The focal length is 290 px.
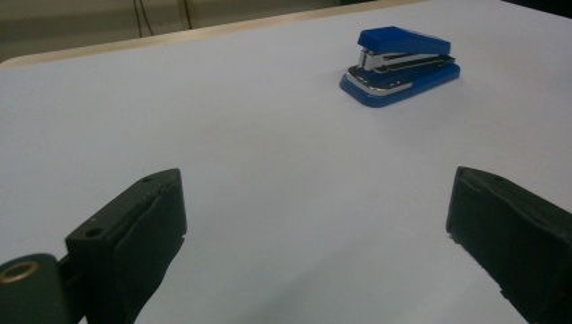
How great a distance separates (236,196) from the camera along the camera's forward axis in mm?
192

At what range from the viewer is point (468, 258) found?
16.3 cm

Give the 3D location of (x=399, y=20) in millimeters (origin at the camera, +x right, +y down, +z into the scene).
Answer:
(181, -221, 456)

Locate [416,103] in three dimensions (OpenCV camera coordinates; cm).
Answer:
(12.6, -5.6, 28.0)

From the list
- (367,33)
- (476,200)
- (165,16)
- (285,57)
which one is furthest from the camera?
(165,16)

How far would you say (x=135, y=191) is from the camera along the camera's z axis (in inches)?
3.02

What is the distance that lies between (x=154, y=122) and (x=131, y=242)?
0.208 meters

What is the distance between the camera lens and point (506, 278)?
72mm

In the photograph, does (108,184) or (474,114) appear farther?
(474,114)

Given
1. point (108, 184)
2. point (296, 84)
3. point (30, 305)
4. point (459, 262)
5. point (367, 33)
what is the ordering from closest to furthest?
point (30, 305) → point (459, 262) → point (108, 184) → point (367, 33) → point (296, 84)

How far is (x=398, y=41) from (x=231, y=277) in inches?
9.32

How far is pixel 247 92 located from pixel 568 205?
0.861 feet

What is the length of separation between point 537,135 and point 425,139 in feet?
0.329

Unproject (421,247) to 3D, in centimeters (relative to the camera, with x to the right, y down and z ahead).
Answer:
(7.9, 5.0, 16.7)

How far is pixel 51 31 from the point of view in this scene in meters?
1.104

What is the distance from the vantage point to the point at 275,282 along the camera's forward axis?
0.494ft

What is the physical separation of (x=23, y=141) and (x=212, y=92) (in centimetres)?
15.5

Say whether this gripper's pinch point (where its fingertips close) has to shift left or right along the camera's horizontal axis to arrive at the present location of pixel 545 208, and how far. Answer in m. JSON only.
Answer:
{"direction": "right", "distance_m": 0.051}

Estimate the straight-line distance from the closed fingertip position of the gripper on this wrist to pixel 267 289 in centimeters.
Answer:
7.1

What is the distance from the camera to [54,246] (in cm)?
16.2

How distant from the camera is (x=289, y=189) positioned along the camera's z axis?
0.197 meters

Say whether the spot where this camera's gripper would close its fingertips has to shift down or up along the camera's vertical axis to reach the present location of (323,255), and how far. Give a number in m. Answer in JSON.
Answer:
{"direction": "down", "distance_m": 0.046}

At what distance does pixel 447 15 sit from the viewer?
1.567 feet

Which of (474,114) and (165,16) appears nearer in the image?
(474,114)

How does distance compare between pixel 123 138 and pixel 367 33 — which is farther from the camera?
pixel 367 33

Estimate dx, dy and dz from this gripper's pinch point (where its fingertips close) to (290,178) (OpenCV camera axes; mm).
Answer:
(-7, 6, 92)

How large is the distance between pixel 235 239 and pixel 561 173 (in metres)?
0.241
